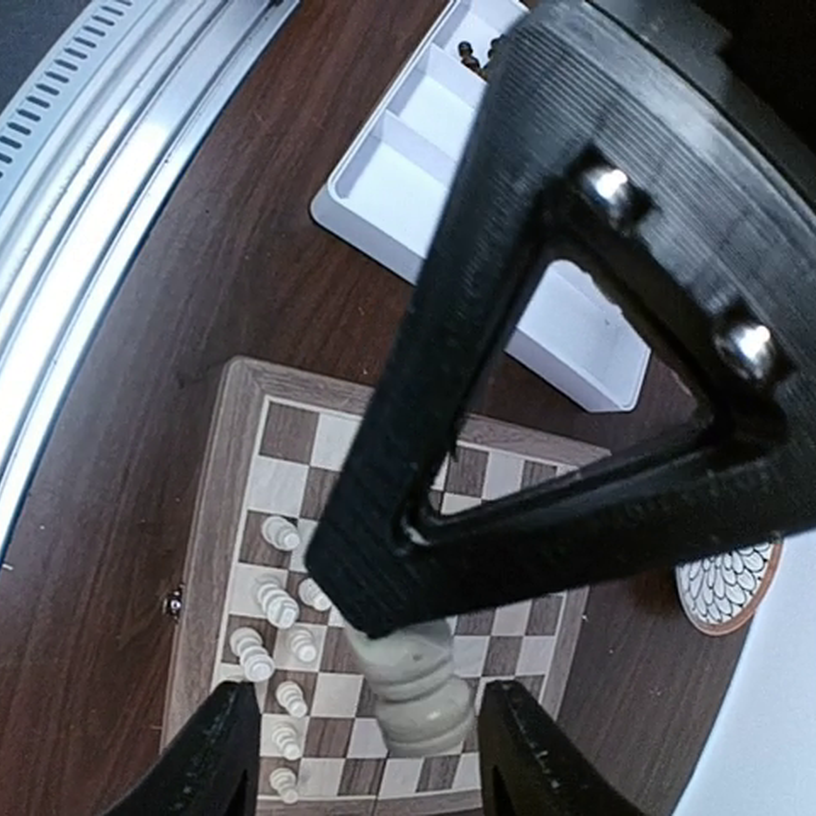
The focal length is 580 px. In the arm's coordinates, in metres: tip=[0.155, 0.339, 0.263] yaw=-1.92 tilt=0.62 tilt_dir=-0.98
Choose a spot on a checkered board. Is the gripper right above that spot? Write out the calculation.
Checkered board: at (524, 641)
Where the gripper would land: (370, 712)
Gap right in the image ≈ 0.211 m
Gap up in the image ≈ -0.094 m, ignoring height (the point only appears above the landing spot because of the viewpoint)
Image right, in the arm's axes = (cos(yaw), sin(yaw)) = (cos(-1.92), sin(-1.92)) = (-0.342, -0.940)
Image up, in the arm's axes = (-sin(yaw), cos(yaw)) = (0.940, -0.342)
Move = gap right × image right + gap up × image up = 0.211 × (-0.342, -0.940) + (-0.094) × (0.940, -0.342) = (-0.161, -0.166) m
Goal = tip + move = (0.155, 0.339) + (-0.161, -0.166) = (-0.006, 0.173) m
Length of the move = √((-0.161)² + (-0.166)²) = 0.231 m
Lined up (within 0.02 m)? 0.231 ≥ 0.02, so no
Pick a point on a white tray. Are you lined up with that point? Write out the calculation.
White tray: at (383, 196)
Where the gripper would land: (370, 712)
Gap right in the image ≈ 0.117 m
Gap up in the image ≈ 0.215 m
Image right, in the arm's axes = (cos(yaw), sin(yaw)) = (cos(-1.92), sin(-1.92)) = (-0.342, -0.940)
Image up, in the arm's axes = (-sin(yaw), cos(yaw)) = (0.940, -0.342)
Move = gap right × image right + gap up × image up = 0.117 × (-0.342, -0.940) + 0.215 × (0.940, -0.342) = (0.162, -0.184) m
Goal = tip + move = (0.155, 0.339) + (0.162, -0.184) = (0.317, 0.155) m
Length of the move = √(0.162² + (-0.184)²) = 0.245 m
Lined up (within 0.02 m)? 0.245 ≥ 0.02, so no
